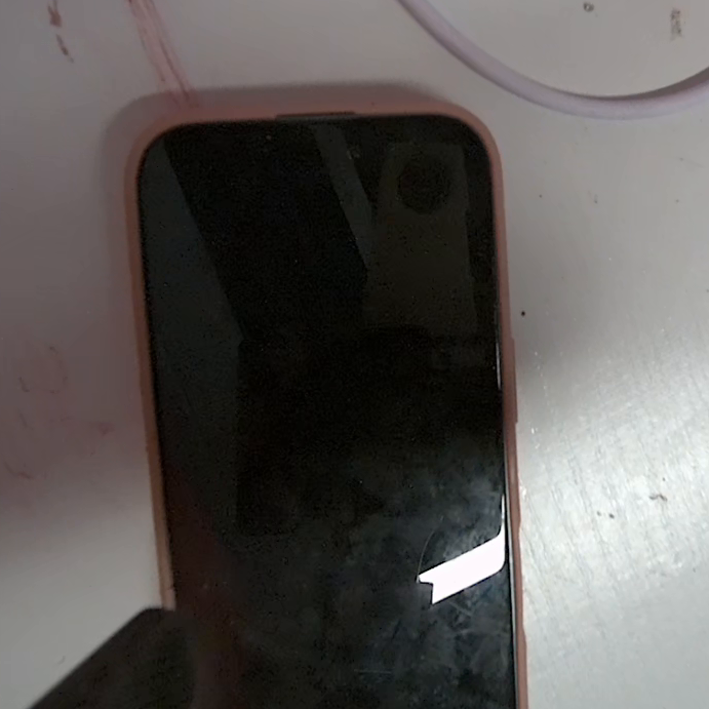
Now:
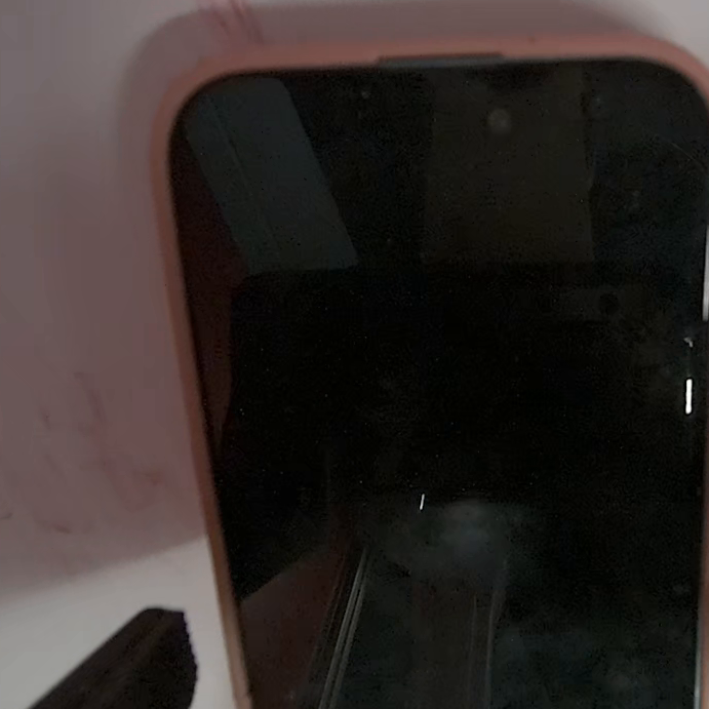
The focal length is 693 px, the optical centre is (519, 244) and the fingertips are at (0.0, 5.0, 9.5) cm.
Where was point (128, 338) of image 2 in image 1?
[92, 319]
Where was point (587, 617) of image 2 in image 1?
[426, 504]
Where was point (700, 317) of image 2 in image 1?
[487, 274]
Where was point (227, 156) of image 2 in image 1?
[175, 179]
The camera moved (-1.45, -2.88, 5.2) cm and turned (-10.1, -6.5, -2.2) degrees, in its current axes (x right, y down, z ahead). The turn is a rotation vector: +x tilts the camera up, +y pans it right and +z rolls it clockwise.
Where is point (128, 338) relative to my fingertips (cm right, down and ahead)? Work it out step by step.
Same point in image 1: (92, 319)
Lens distortion: small
Without the rotation = (92, 319) rotated by (10.1, 6.5, 2.2) degrees = (194, 182)
Shift in y = 182 - 338 = -156 px
Pixels from centre = 182 - 244 = -62 px
Depth = (focal length * move down - pixels from centre * move ahead) / shift = (693 * (-2.88) - (-62) * 5.2) / (-156) = (-1995.84 - (-322.4)) / (-156) = -1673.44 / (-156) = 10.7 cm
Right of the camera = (x - centre x) * depth / focal length = (128 - 519) * 10.7 / 693 = -6.0 cm
Down from the camera = (y - centre y) * depth / focal length = (338 - 244) * 10.7 / 693 = 1.5 cm
From the fingertips = (right, down, depth) - fingertips = (-6.0, 1.5, 10.7) - (0.0, 5.0, 9.5) = (-6.0, -3.5, 1.2) cm
Between the fingers? no
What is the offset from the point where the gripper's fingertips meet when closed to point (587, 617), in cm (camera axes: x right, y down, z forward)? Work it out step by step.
Same point in image 1: (426, 504)
Lens distortion: small
Without the rotation = (426, 504) rotated by (10.1, 6.5, 2.2) degrees = (501, 368)
Shift in y = 368 - 617 = -249 px
Pixels from centre = 368 - 244 = 124 px
Depth = (focal length * move down - pixels from centre * move ahead) / shift = (693 * (-2.88) - 124 * 5.2) / (-249) = (-1995.84 - 644.8) / (-249) = -2640.64 / (-249) = 10.6 cm
Right of the camera ~ 1.0 cm
Down from the camera ~ 5.3 cm
From the fingertips = (right, down, depth) - fingertips = (1.0, 5.3, 10.6) - (0.0, 5.0, 9.5) = (1.0, 0.3, 1.1) cm
Between the fingers? maybe
